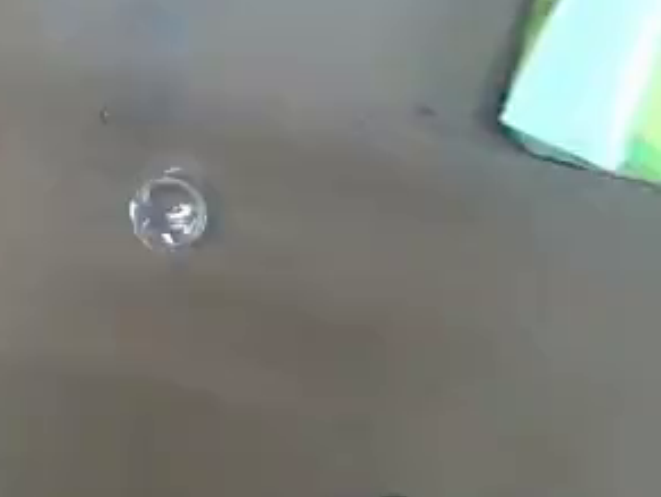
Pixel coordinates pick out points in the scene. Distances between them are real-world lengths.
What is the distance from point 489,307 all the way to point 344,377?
92mm

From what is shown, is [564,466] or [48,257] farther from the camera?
[564,466]

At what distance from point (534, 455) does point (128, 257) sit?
10.56 inches

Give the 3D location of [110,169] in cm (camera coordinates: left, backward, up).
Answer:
(12.4, -48.4, 4.5)

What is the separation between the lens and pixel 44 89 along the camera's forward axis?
0.470 metres

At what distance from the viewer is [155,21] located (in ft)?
1.525

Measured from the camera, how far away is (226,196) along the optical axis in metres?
0.493

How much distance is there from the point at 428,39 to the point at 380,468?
0.832 ft

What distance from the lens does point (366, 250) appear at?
0.506m

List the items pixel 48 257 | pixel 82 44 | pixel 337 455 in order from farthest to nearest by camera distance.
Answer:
pixel 337 455 → pixel 48 257 → pixel 82 44

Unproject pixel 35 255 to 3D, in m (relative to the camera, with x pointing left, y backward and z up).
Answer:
(0.172, -0.494, -0.004)

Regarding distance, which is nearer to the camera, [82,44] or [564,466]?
[82,44]

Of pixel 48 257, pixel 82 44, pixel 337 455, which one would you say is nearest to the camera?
pixel 82 44

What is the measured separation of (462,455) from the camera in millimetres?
543

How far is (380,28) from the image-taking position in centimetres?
47.4

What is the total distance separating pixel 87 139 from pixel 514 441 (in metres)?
0.307

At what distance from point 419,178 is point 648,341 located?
0.536 ft

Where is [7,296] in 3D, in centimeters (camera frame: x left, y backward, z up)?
(19.0, -50.0, -2.8)

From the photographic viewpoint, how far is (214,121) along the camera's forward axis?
0.481 meters

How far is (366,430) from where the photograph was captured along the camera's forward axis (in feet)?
1.757

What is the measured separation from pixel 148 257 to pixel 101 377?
8.2cm

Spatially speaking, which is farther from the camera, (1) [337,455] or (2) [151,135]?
(1) [337,455]

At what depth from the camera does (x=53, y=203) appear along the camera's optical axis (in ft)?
1.597
